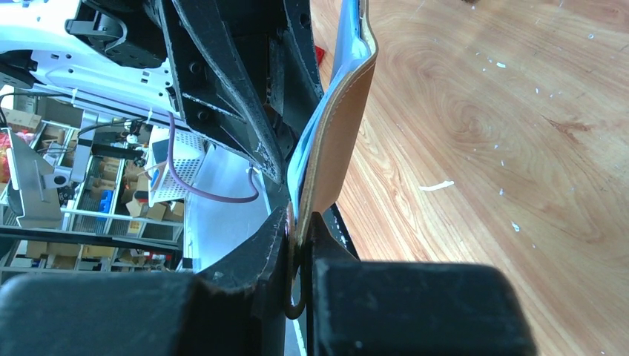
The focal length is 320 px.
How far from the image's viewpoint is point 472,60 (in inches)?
10.54

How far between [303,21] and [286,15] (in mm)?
11

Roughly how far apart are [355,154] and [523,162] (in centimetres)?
18.0

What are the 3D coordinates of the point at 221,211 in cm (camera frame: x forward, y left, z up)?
(71.6, 20.2, -7.8)

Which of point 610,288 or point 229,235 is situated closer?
point 610,288

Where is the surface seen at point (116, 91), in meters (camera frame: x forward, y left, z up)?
(0.436, 0.270, 0.117)

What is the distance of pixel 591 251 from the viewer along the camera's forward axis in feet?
0.582

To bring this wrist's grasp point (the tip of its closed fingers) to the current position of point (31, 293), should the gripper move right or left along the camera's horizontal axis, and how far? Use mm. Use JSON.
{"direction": "left", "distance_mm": 23}

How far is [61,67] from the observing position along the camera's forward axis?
0.400 meters

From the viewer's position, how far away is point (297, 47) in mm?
173

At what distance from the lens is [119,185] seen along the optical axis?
155.65 inches

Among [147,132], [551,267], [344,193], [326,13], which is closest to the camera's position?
[551,267]

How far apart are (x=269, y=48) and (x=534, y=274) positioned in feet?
0.705

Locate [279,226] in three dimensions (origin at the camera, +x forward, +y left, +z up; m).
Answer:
(0.117, 0.012, -0.019)

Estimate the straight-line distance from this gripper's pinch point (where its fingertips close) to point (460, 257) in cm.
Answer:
15.5

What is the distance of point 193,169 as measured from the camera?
940 millimetres

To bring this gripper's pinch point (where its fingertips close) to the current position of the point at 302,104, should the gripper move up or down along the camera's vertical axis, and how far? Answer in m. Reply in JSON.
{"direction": "up", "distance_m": 0.059}

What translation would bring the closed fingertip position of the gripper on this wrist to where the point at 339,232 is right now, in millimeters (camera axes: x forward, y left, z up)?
(214, -38, -46)

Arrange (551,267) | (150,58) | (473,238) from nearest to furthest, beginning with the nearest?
(551,267) → (473,238) → (150,58)

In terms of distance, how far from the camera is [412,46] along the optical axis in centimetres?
33.1

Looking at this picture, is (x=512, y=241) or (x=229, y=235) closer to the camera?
(x=512, y=241)

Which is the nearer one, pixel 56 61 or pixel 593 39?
pixel 593 39

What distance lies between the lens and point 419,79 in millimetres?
313

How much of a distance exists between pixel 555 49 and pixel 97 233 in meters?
4.733

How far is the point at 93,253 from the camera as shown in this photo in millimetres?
4319

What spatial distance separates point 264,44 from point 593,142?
205mm

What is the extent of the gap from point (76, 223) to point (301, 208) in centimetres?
477.7
